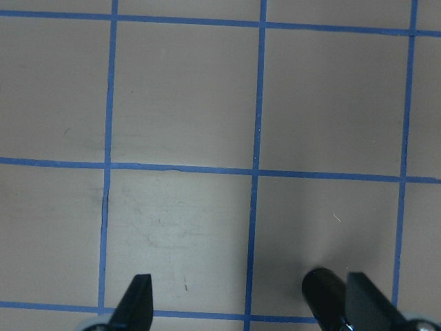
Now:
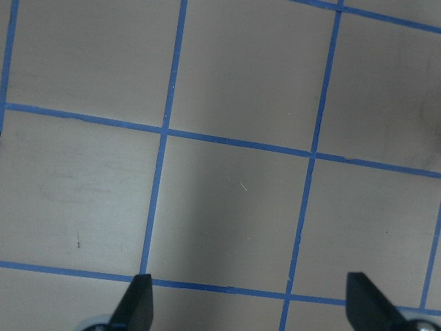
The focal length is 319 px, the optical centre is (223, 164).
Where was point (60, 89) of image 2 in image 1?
[157, 144]
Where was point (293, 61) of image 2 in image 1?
[373, 90]
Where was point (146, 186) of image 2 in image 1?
[243, 226]
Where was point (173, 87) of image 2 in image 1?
[260, 130]
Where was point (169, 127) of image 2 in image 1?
[259, 168]
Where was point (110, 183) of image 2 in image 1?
[210, 226]
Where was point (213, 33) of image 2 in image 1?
[292, 74]
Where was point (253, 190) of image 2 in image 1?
[347, 220]
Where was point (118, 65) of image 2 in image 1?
[207, 116]
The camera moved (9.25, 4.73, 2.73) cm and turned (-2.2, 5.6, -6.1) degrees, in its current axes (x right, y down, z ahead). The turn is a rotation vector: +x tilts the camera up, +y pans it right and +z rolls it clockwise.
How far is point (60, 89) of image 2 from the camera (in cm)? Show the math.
In image 1: (157, 144)
Lens distortion: small
Corrected for the turn = (157, 144) rotated by (2.2, -5.6, 6.1) degrees = (127, 122)
Disparity in x = 127 - 60 = 67 px
Pixels from centre = 127 - 223 = -96 px
Depth = (focal length · move right - pixels from centre · move ahead) / disparity = (319 · 9.25 - (-96) · 2.73) / 67 = (2950.75 - (-262.08)) / 67 = 3212.83 / 67 = 48.0 cm
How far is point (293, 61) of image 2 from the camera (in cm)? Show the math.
In image 1: (373, 90)
Lens distortion: small
Corrected for the turn = (373, 90) rotated by (2.2, -5.6, 6.1) degrees = (345, 95)
Disparity in x = 345 - 293 = 52 px
Pixels from centre = 345 - 223 = 122 px
Depth = (focal length · move right - pixels from centre · move ahead) / disparity = (319 · 9.25 - 122 · 2.73) / 52 = (2950.75 - 333.06) / 52 = 2617.69 / 52 = 50.3 cm
